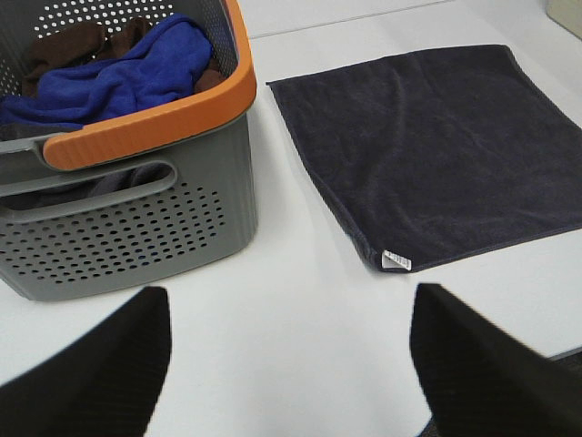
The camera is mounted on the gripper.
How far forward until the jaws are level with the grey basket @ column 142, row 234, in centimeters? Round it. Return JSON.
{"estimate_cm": 23}

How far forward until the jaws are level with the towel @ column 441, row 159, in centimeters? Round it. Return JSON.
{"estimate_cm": 39}

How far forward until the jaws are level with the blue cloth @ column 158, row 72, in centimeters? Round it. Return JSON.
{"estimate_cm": 42}

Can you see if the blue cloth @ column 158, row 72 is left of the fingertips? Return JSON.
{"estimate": true}

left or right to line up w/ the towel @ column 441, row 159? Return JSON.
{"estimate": "right"}

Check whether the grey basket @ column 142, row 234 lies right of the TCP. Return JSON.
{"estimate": false}

